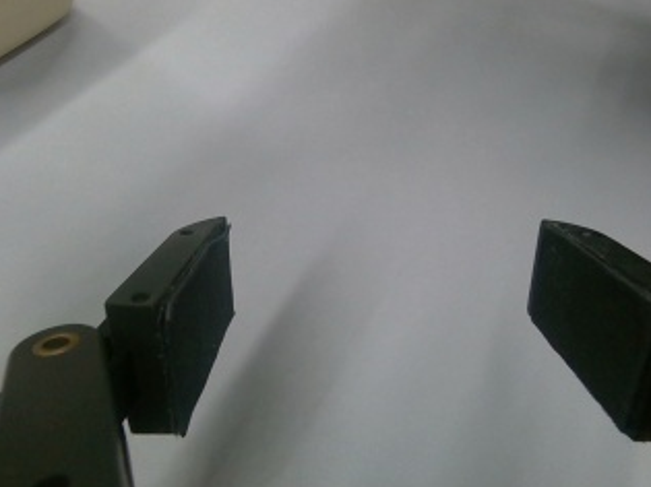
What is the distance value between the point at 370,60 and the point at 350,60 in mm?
11

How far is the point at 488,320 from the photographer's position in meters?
0.16

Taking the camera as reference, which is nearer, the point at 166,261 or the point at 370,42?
the point at 166,261

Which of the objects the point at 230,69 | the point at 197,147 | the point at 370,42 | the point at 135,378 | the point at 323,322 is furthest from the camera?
the point at 370,42

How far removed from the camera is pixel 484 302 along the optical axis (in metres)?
0.17

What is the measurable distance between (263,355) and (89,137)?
0.347 ft

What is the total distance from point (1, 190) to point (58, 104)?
1.66 inches

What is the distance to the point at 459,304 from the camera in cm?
16.5

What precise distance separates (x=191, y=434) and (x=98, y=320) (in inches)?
1.77

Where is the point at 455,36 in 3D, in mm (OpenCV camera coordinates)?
(71, -113, 242)

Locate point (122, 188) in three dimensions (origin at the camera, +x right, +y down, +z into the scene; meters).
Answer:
(-0.072, -0.020, 0.162)

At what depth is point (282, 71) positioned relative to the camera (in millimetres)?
205

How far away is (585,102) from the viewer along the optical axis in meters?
0.24

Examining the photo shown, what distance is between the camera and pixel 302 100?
0.20 metres

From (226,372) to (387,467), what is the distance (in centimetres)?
5.6

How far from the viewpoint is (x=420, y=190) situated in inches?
7.35

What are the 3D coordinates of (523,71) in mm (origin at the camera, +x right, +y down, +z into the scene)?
(108, -94, 239)

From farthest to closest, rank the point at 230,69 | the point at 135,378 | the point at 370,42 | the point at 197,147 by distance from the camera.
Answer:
the point at 370,42 > the point at 230,69 > the point at 197,147 > the point at 135,378

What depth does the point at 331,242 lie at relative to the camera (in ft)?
0.55

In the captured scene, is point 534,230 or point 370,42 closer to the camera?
point 534,230

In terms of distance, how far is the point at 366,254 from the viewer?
0.17 meters

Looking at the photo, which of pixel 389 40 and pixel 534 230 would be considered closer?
pixel 534 230

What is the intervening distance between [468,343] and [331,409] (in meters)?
0.06
